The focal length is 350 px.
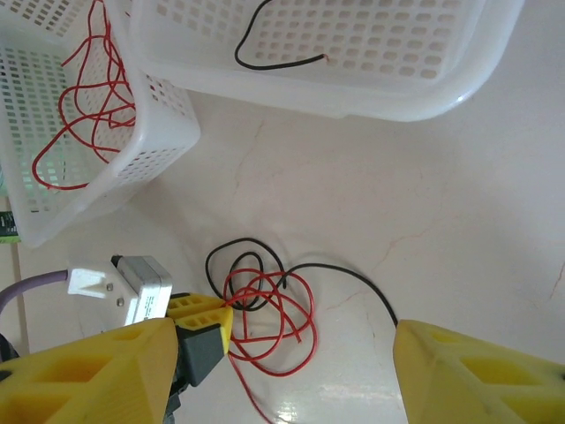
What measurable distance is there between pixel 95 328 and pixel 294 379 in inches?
13.33

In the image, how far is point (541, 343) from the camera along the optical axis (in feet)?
0.72

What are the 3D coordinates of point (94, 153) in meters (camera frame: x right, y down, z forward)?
(-0.255, -0.080, 0.471)

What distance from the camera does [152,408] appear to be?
8.0 cm

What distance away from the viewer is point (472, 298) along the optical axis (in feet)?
0.79

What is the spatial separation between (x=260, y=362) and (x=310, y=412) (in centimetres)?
6.4

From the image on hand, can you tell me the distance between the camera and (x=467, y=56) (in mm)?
150

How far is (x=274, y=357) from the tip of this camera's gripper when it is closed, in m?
0.26

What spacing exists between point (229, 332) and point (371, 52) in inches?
10.33

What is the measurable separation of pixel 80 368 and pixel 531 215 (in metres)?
0.25

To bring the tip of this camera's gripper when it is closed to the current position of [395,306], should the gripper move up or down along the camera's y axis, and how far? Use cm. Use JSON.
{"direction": "down", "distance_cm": 4.0}

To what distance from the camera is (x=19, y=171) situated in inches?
16.17

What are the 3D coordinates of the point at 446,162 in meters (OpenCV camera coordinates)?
(0.118, -0.035, 0.246)

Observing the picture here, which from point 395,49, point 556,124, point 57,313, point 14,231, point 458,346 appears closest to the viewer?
point 458,346

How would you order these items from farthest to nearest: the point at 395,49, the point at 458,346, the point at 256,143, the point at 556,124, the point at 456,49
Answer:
the point at 256,143, the point at 395,49, the point at 456,49, the point at 556,124, the point at 458,346

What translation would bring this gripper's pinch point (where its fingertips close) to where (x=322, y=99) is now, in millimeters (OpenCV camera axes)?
(21, -94, 92)

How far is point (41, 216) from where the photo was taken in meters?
0.40

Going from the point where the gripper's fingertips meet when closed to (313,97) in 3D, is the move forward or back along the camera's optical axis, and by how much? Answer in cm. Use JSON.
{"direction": "forward", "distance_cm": 9.5}

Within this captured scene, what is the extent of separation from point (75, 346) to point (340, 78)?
272 millimetres

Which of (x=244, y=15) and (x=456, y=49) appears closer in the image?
(x=456, y=49)

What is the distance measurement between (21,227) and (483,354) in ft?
1.51

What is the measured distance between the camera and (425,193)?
25.5 cm

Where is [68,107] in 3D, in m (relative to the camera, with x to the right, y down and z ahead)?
(-0.297, -0.147, 0.481)

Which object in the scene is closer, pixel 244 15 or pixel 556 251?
pixel 556 251

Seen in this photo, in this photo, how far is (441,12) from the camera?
0.788 feet

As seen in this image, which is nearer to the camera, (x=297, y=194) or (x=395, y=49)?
(x=395, y=49)

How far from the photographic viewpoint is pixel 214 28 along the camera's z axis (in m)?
0.31
